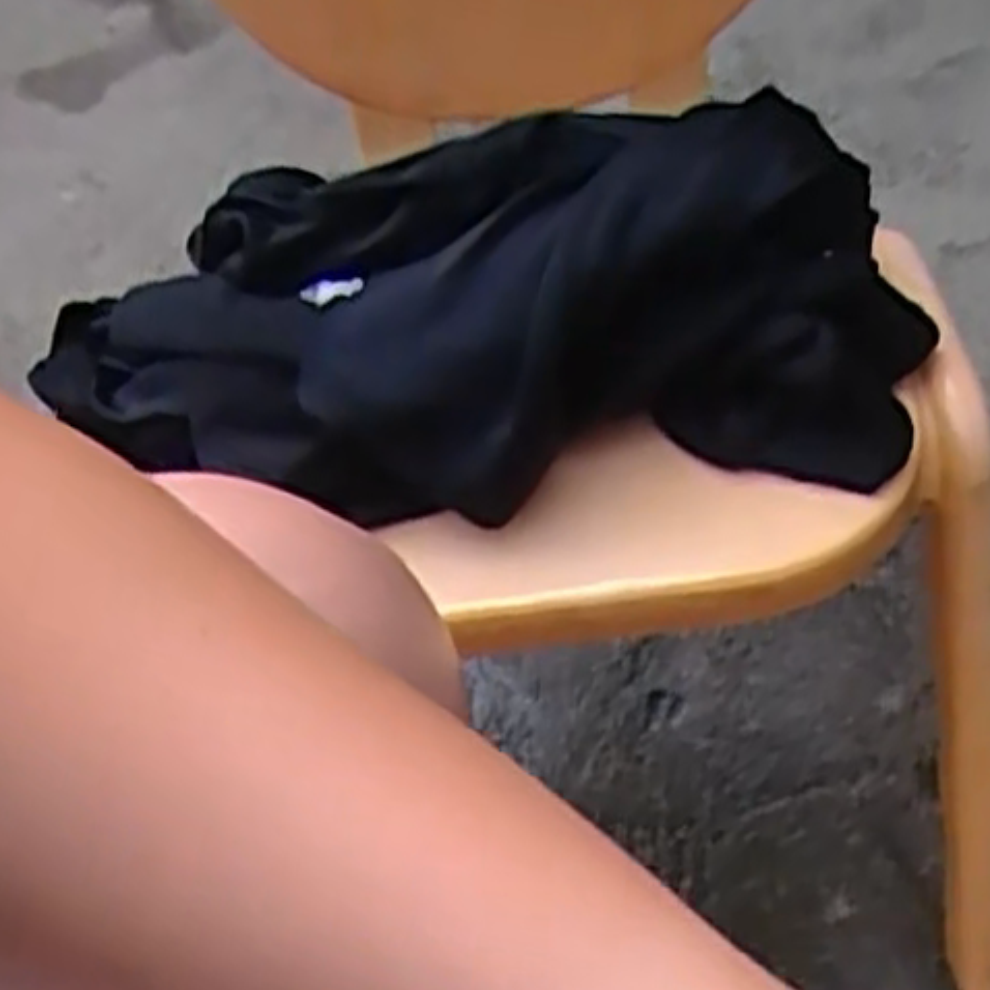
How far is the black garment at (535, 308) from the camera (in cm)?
55.3
